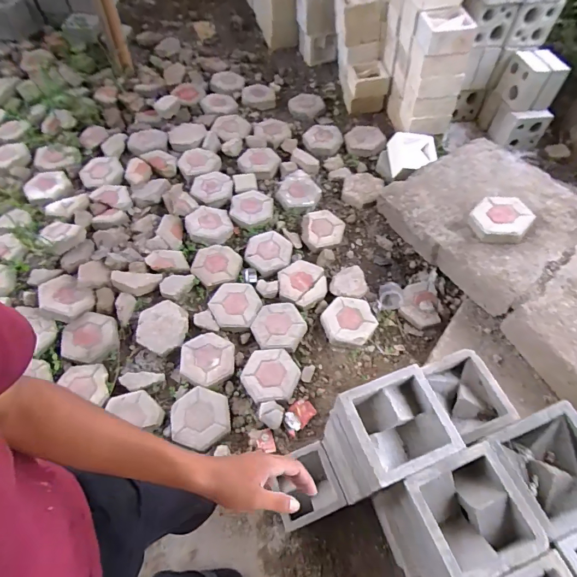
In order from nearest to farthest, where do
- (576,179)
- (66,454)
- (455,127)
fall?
1. (66,454)
2. (576,179)
3. (455,127)

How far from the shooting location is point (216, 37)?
2.353m

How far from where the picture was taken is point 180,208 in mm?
1797

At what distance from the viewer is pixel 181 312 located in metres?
1.598

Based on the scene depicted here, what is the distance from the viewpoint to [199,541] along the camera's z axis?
1.242 m

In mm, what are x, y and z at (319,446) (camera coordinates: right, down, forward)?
(102, 514, 1293)

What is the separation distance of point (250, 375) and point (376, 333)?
0.537m

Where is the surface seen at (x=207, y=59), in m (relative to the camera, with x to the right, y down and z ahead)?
(-0.474, -1.346, 2.337)

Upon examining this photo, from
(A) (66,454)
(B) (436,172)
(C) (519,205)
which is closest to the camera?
(A) (66,454)

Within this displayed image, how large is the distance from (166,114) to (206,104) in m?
0.243

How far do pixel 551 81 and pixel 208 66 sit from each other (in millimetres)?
1817

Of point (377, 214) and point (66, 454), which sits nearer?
point (66, 454)

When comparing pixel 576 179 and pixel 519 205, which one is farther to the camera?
pixel 576 179

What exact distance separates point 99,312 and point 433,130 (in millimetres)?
1870

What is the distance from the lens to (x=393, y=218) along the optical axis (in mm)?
1741

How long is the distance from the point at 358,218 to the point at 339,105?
0.876 metres

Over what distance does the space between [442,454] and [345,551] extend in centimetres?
66.4

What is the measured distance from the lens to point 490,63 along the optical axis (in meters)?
2.078

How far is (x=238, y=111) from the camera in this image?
222.4cm

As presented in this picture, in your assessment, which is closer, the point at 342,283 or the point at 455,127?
the point at 342,283

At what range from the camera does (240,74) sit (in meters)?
2.409

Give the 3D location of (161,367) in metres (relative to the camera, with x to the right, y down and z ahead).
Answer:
(-0.486, 0.302, 1.517)

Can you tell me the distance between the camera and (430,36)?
1.715m
